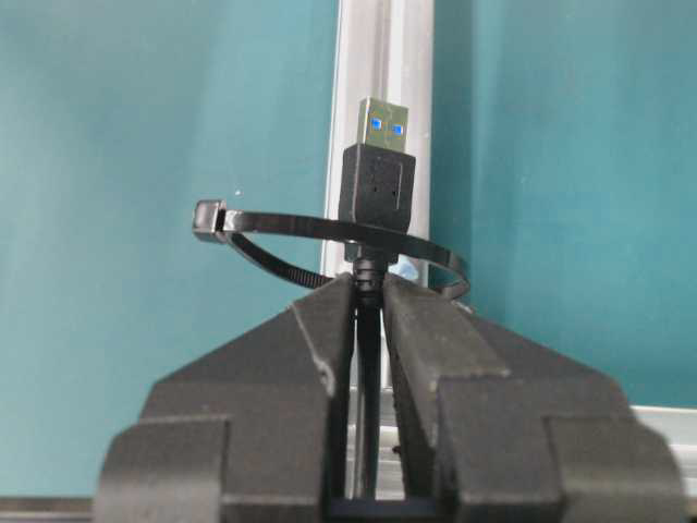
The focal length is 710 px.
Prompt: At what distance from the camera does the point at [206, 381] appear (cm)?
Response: 8.0

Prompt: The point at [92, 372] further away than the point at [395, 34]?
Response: Nope

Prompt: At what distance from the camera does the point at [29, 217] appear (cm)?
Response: 22.3

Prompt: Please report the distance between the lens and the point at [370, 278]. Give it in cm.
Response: 15.8

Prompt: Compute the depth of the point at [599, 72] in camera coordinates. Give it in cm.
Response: 26.1

